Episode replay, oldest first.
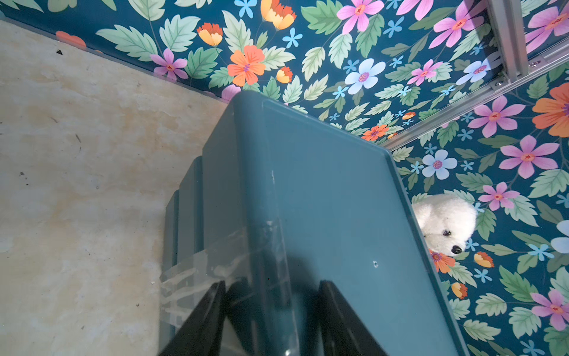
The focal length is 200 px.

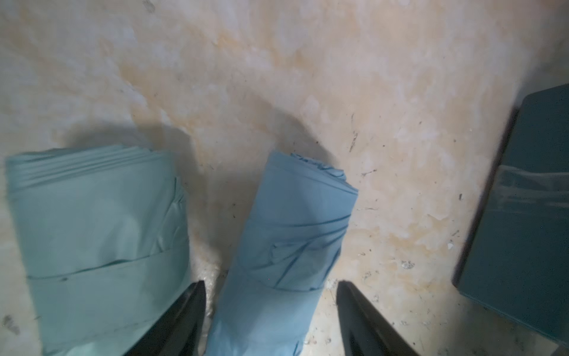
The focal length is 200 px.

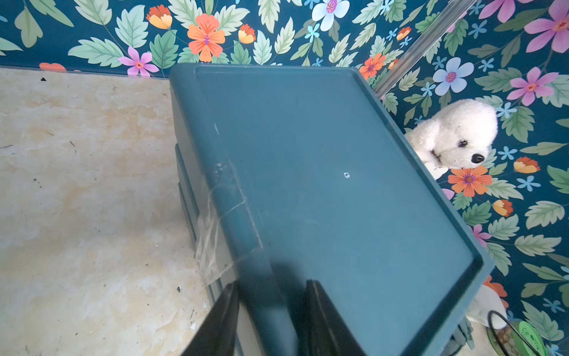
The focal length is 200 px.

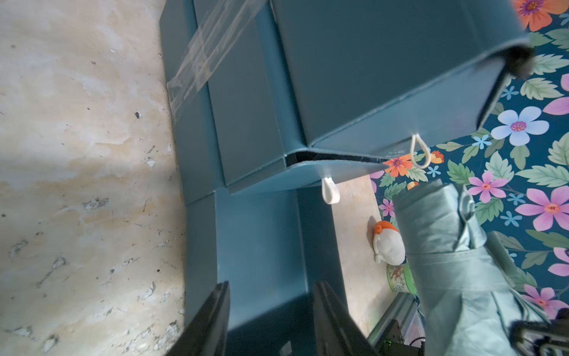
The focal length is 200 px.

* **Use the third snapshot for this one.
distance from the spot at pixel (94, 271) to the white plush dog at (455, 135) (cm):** 61.2
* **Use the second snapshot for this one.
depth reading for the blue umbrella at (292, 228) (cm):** 10.2
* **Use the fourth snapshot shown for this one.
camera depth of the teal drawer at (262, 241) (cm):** 24.5
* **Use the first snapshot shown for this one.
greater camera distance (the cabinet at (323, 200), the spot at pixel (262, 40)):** spot at pixel (262, 40)
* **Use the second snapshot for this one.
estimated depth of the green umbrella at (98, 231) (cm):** 9.6
